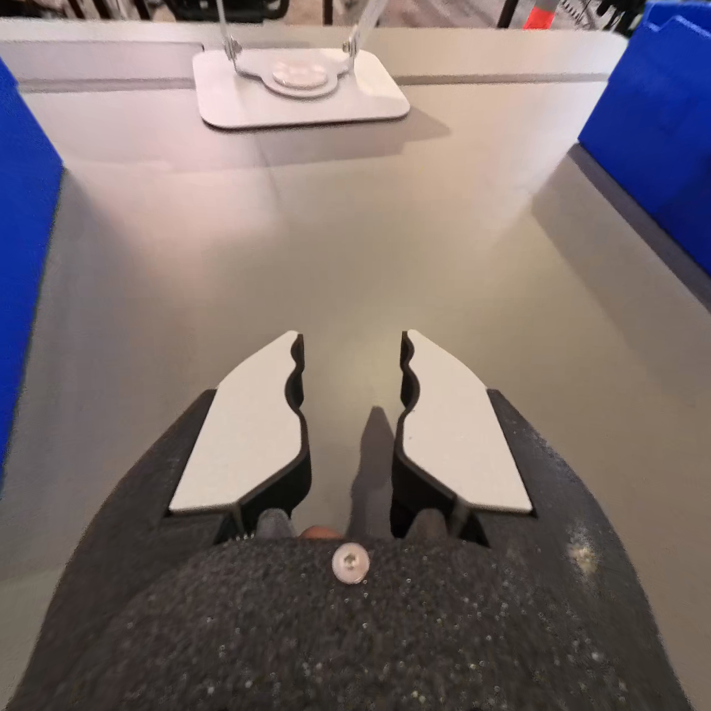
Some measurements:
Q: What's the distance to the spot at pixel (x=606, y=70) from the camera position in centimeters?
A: approx. 44cm
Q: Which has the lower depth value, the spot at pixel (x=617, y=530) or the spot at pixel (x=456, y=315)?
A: the spot at pixel (x=617, y=530)
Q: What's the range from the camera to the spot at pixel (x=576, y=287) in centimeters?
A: approx. 23cm
